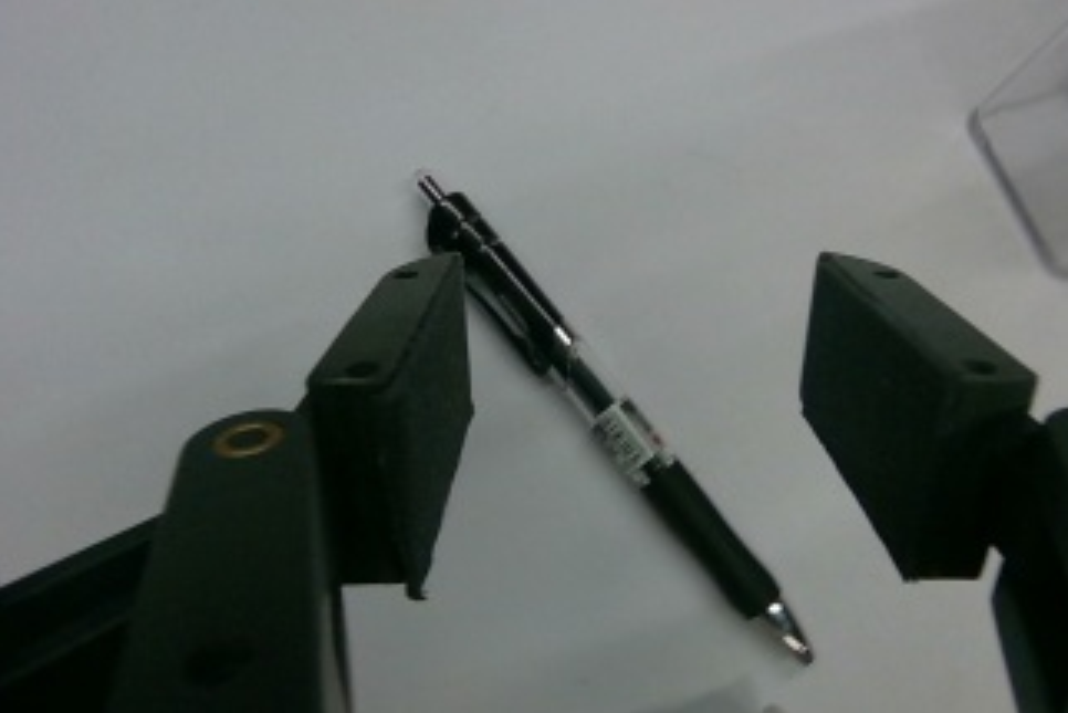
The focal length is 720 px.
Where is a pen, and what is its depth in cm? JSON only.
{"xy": [505, 290], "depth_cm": 17.8}
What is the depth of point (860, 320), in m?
0.094
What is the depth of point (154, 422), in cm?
16.5
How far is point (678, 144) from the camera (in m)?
0.205
